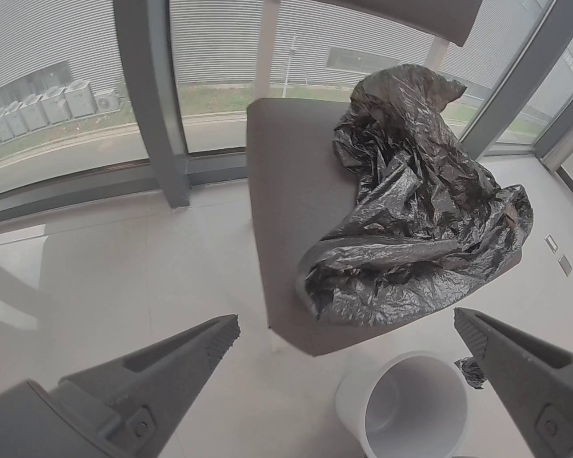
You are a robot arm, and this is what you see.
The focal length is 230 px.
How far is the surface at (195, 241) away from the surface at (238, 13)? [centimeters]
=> 56.9 cm
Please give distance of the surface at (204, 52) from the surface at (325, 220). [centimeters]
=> 55.0 cm
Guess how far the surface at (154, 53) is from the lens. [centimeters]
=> 33.8 cm
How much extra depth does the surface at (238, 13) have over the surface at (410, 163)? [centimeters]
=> 16.7 cm
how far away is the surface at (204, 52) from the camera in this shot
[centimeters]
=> 46.4 cm
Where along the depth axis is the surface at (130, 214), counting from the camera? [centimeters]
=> 62.6 cm
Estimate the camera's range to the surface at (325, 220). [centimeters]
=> 20.1 cm
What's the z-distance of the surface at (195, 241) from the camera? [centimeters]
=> 62.2 cm
